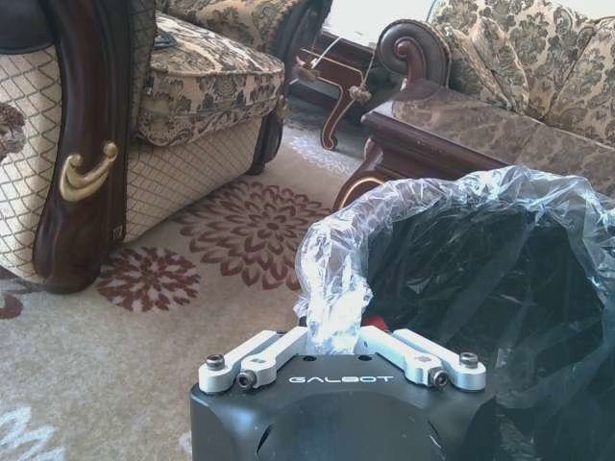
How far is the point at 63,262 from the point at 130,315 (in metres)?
0.157

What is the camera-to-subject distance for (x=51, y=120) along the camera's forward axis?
545 millimetres

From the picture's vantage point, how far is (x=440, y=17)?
6.284ft

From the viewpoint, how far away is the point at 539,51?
183.2 centimetres

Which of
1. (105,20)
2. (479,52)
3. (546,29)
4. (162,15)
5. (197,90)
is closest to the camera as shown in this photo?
(105,20)

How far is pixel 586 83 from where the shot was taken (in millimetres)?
1822

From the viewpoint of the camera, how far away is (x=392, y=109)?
59.5cm

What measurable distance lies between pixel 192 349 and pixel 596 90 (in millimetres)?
2153

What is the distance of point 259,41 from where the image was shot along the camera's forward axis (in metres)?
1.070

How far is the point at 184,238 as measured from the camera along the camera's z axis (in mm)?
989

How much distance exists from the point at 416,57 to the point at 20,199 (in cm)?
143.5

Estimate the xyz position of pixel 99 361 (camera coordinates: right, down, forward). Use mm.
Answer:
(-361, 215, 645)

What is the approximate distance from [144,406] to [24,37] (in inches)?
21.43

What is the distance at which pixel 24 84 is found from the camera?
1.675ft

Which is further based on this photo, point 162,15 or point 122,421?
point 162,15

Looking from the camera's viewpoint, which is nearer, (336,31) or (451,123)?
(451,123)

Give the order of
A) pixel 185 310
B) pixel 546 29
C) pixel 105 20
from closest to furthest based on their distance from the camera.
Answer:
pixel 105 20 < pixel 185 310 < pixel 546 29

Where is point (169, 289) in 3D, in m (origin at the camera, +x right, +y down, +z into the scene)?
(-0.307, 0.116, 0.830)

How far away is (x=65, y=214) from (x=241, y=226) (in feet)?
1.772

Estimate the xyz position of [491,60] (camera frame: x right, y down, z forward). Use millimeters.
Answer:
(741, -721, 1530)

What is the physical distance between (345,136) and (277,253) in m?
1.274

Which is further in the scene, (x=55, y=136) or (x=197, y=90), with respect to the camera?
(x=197, y=90)

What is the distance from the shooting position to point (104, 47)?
0.537 meters
